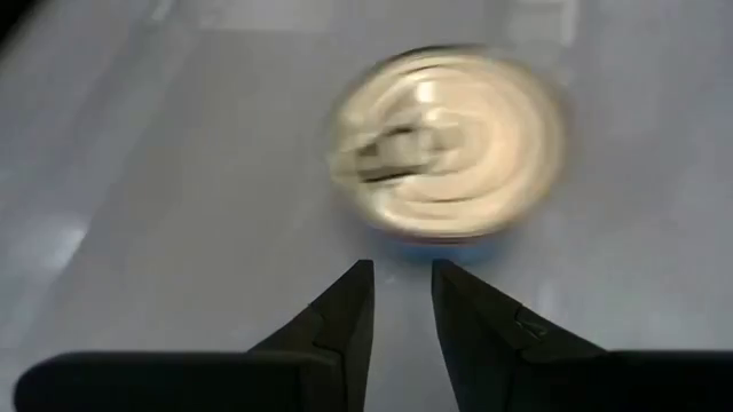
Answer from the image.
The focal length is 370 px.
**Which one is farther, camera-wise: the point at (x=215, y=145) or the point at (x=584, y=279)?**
the point at (x=215, y=145)

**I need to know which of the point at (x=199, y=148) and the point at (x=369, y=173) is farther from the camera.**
the point at (x=199, y=148)

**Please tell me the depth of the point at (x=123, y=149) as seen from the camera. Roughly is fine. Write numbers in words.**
twenty-two centimetres

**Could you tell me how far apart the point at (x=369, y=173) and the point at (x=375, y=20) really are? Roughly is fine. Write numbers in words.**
fifteen centimetres

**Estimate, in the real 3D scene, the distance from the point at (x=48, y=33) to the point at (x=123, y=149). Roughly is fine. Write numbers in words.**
fifteen centimetres

